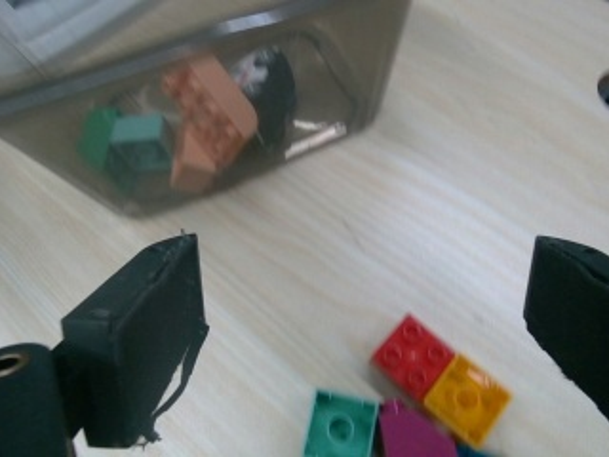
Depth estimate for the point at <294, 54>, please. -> About 7.6 inches
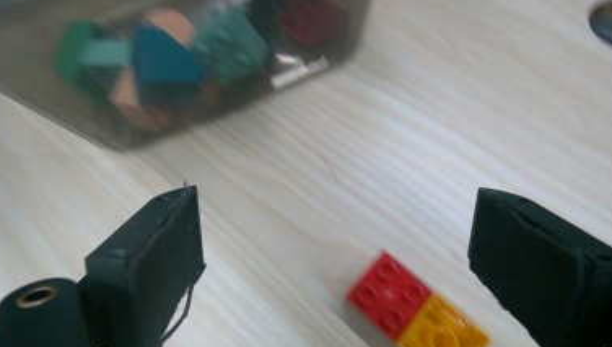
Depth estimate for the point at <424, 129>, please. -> About 9.1 inches
